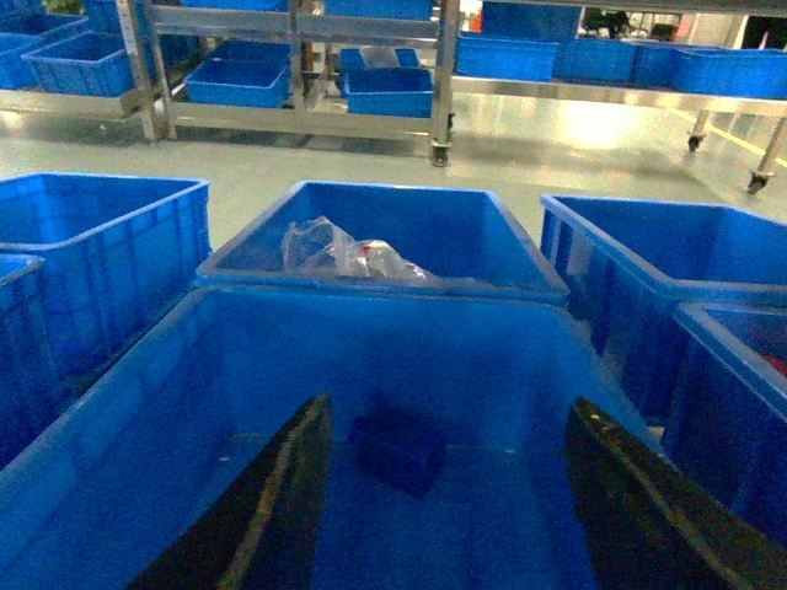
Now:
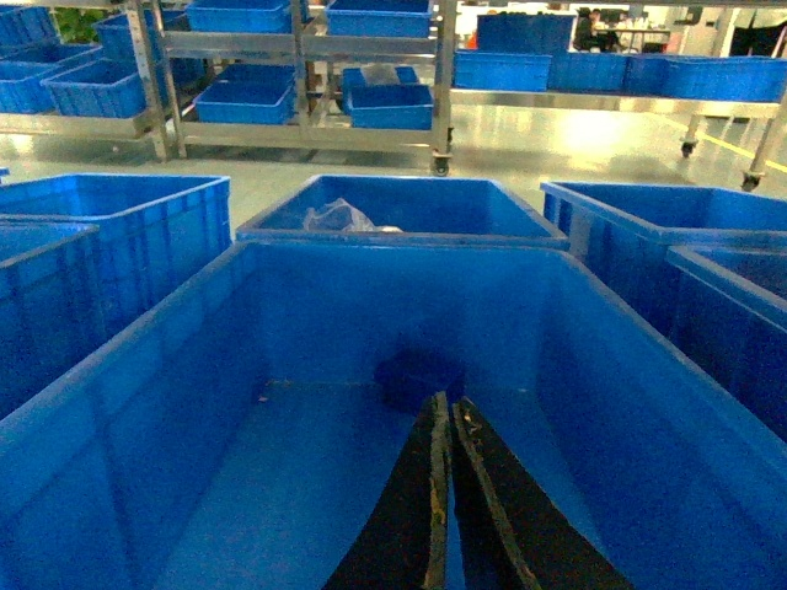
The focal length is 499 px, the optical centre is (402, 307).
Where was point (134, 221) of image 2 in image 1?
[91, 246]
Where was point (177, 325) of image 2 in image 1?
[104, 423]
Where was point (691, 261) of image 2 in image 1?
[703, 326]
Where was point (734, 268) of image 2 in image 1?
[751, 334]
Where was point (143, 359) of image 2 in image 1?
[49, 486]
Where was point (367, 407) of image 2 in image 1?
[338, 472]
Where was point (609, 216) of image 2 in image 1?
[613, 253]
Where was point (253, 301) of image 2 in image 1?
[213, 355]
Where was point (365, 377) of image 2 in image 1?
[339, 434]
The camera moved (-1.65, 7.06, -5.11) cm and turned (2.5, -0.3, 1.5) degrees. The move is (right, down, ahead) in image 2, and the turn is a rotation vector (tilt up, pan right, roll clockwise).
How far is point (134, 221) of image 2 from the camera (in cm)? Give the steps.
Match in image 1: (91, 246)
Lens distortion: small
Without the rotation = (91, 246) rotated by (-2.5, 0.3, -1.5) degrees = (95, 276)
Parallax in y = 276 - 221 = 55 px
Pixels from centre = 276 - 307 = -31 px
Depth = (focal length * move down - pixels from centre * move ahead) / parallax = (499 * 7.06 - (-31) * (-5.11)) / 55 = (3522.94 - 158.41) / 55 = 3364.53 / 55 = 61.2 cm
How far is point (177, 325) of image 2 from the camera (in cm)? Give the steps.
Match in image 1: (104, 423)
Lens distortion: small
Without the rotation = (104, 423) rotated by (-2.5, 0.3, -1.5) degrees = (108, 454)
Parallax in y = 454 - 325 = 129 px
Pixels from centre = 454 - 307 = 147 px
Depth = (focal length * move down - pixels from centre * move ahead) / parallax = (499 * 7.06 - 147 * (-5.11)) / 129 = (3522.94 - (-751.17)) / 129 = 4274.11 / 129 = 33.1 cm
